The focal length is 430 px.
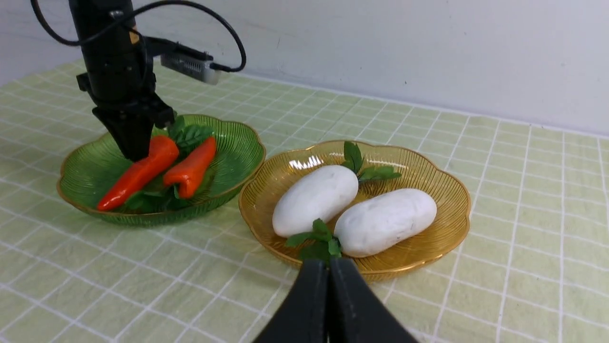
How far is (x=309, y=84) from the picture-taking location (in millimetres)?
868

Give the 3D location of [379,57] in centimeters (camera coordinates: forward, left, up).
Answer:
(77.7, -11.8, 21.9)

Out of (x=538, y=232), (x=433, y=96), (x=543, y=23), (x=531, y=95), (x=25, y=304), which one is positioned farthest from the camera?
(x=433, y=96)

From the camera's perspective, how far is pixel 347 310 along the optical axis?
87 mm

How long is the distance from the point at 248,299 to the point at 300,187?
0.428ft

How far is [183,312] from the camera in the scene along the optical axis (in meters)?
0.389

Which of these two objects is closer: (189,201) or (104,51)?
(104,51)

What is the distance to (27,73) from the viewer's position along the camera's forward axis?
3.114 feet

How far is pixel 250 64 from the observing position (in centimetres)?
91.2

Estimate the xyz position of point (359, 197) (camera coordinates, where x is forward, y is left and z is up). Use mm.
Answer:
(534, -57, -22)

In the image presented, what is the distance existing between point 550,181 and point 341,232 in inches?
12.46

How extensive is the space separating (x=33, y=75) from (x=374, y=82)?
0.737 m

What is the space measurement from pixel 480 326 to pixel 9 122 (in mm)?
793

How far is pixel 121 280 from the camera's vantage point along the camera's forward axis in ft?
1.393

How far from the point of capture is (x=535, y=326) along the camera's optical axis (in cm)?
37.3

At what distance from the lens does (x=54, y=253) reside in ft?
1.497

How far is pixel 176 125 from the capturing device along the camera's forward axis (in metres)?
0.630

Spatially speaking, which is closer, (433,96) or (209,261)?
(209,261)

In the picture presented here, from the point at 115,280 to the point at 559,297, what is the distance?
0.421 metres

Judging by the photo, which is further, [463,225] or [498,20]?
[498,20]

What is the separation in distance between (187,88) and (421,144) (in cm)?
48.1

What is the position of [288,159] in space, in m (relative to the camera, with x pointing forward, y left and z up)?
(0.550, 0.033, 0.025)

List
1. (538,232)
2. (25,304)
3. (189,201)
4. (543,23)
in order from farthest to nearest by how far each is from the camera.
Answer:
(543,23)
(189,201)
(538,232)
(25,304)
